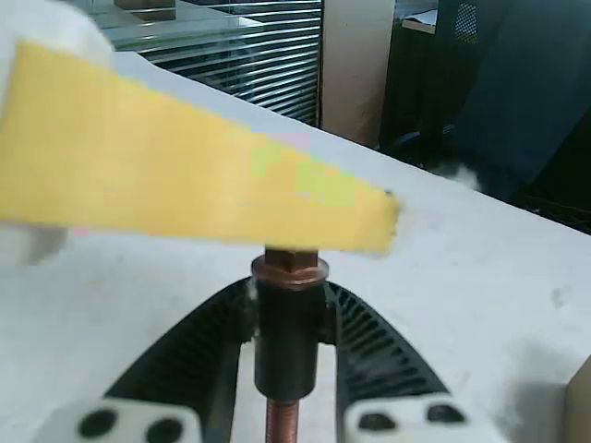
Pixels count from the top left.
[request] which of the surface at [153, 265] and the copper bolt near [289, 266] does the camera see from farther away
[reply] the surface at [153, 265]
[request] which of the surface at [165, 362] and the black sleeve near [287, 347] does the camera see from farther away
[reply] the black sleeve near [287, 347]
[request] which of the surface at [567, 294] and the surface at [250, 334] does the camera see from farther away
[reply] the surface at [567, 294]
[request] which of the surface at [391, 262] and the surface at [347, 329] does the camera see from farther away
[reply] the surface at [391, 262]
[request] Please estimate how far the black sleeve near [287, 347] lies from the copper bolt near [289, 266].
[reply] ~2.4 centimetres
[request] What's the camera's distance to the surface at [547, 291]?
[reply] ~31.7 centimetres
